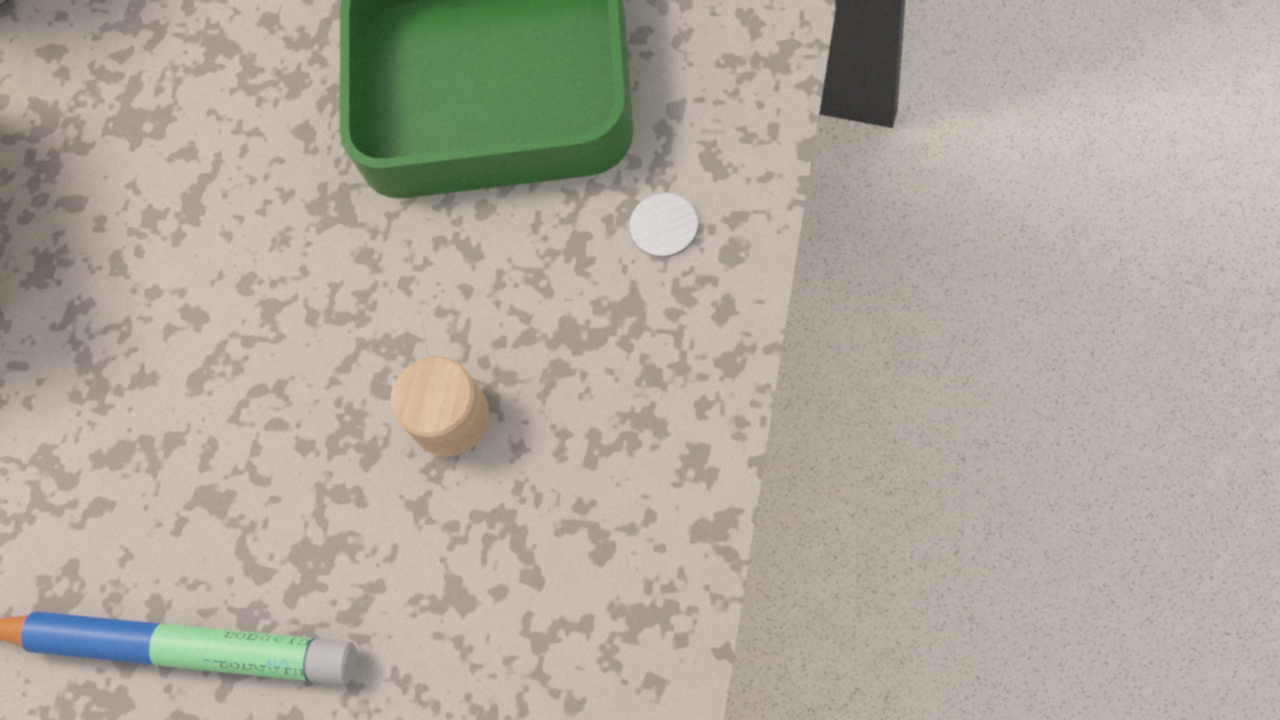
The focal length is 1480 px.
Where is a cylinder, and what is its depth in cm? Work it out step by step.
Pixel: (440, 406)
Opposite edges: (406, 367), (475, 444)
Size in pixels = sqrt((475 - 406)^2 + (444 - 367)^2) = 103 px
True size: about 3.4 cm
Depth = focal length * true size / size in pixels = 1480 * 3.4 / 103 = 48.9 cm
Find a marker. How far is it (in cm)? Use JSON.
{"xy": [183, 646], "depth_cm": 47.8}
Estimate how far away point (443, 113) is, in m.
0.546
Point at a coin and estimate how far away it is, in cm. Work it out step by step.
Pixel: (663, 225)
Opposite edges: (629, 225), (697, 225)
Size in pixels = 697 - 629 = 68 px
True size: about 2.4 cm
Depth = focal length * true size / size in pixels = 1480 * 2.4 / 68 = 52.2 cm
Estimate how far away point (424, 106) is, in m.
0.548
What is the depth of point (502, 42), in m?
0.553
